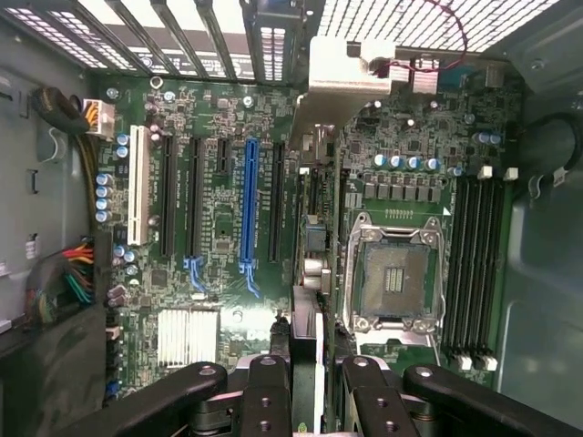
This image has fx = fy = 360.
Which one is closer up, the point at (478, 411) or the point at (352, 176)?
the point at (478, 411)
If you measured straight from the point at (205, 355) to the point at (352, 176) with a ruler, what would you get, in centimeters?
18.1 cm
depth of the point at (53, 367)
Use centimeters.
19.9 cm
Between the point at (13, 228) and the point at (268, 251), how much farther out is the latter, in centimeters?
7.8 cm
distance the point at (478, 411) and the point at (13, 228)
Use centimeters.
23.6 cm
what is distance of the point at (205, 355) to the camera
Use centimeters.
28.0 cm
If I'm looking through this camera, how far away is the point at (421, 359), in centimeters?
29.1 cm
